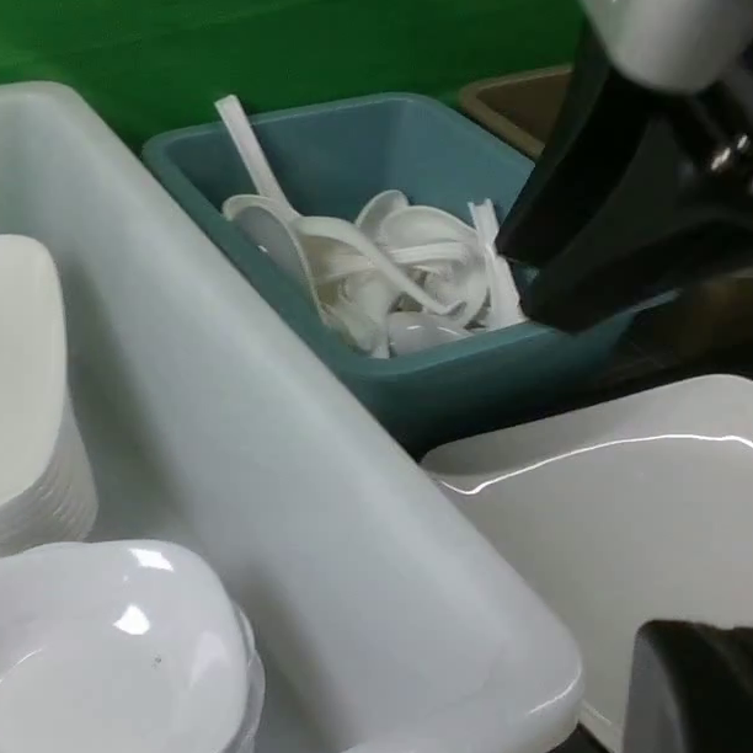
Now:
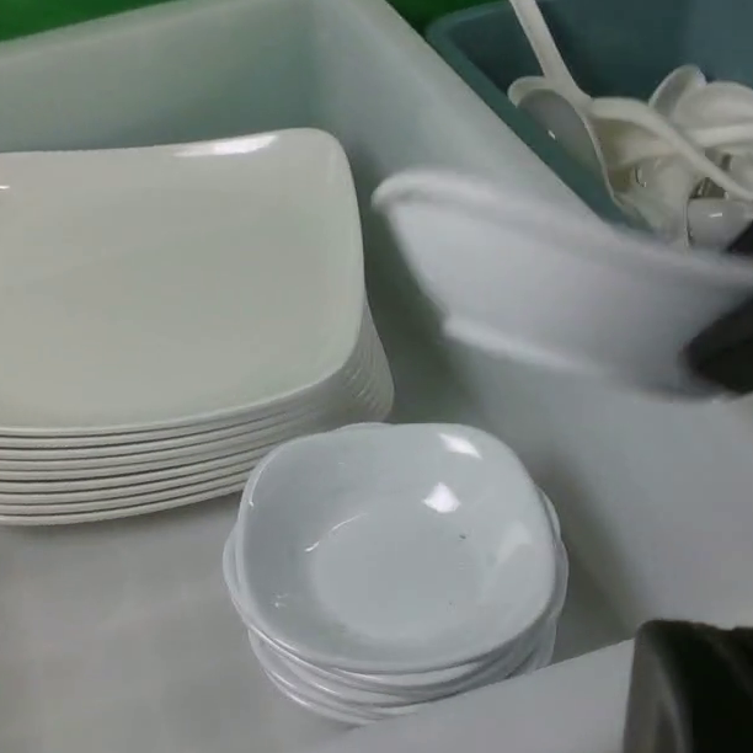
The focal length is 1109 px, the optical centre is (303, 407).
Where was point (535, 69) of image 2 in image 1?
[249, 187]
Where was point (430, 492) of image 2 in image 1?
[120, 614]
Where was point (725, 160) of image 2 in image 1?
[422, 277]
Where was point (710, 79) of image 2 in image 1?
[411, 203]
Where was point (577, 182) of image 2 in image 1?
[282, 296]
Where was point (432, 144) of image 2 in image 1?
[142, 255]
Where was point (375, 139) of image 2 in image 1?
[87, 248]
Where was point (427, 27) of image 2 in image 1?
[143, 143]
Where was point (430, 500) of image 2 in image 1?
[120, 622]
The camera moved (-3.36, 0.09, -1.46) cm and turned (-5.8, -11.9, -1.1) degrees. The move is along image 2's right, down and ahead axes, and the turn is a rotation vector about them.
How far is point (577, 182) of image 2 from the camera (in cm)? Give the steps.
Match in image 1: (282, 296)
Lens distortion: small
With the camera's turn undone = (282, 296) rotated by (5.8, 11.9, 1.1) degrees = (520, 179)
Disparity in x = 520 - 577 = -57 px
Pixels from centre = 520 - 303 = 217 px
Depth = (focal length · move right - pixels from centre · move ahead) / disparity = (1109 · (-3.36) - 217 · (-1.46)) / (-57) = (-3726.24 - (-316.82)) / (-57) = -3409.42 / (-57) = 59.8 cm
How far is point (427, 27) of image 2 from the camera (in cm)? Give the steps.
Match in image 1: (143, 143)
Lens distortion: small
With the camera's turn undone = (143, 143) rotated by (5.8, 11.9, 1.1) degrees = (380, 22)
Disparity in x = 380 - 427 = -47 px
Pixels from centre = 380 - 303 = 77 px
Depth = (focal length · move right - pixels from centre · move ahead) / disparity = (1109 · (-3.36) - 77 · (-1.46)) / (-47) = (-3726.24 - (-112.42)) / (-47) = -3613.82 / (-47) = 76.9 cm
